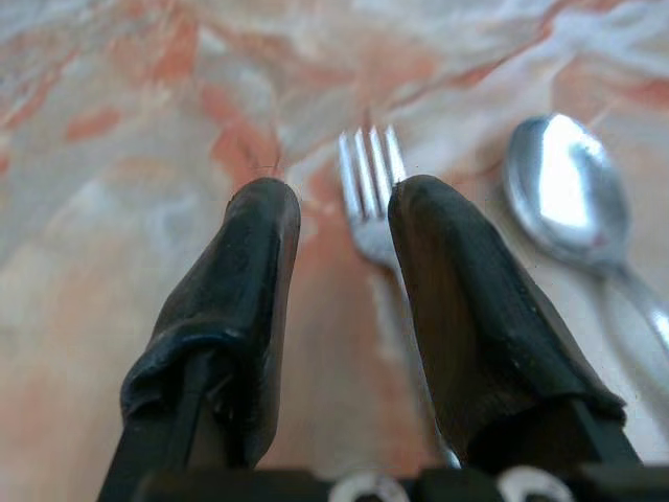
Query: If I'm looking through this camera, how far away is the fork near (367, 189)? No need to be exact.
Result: The fork near (367, 189) sits about 16 cm away.
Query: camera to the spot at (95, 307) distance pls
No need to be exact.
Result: Roughly 14 cm from the viewpoint.
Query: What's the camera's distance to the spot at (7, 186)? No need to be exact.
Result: About 17 cm from the camera.
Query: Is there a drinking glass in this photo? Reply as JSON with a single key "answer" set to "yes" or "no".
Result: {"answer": "no"}
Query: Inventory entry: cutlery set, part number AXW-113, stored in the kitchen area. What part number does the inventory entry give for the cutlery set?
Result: The part number given for the cutlery set is AXW-113.
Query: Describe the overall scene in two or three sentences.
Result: Two dark gripper fingers reach over a surface with a marbled pattern in pale grey, cream and orange-pink. A metal fork lies partly hidden behind the right finger, and a shiny metal spoon lies to its right.
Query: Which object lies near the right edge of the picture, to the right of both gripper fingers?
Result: A metal spoon
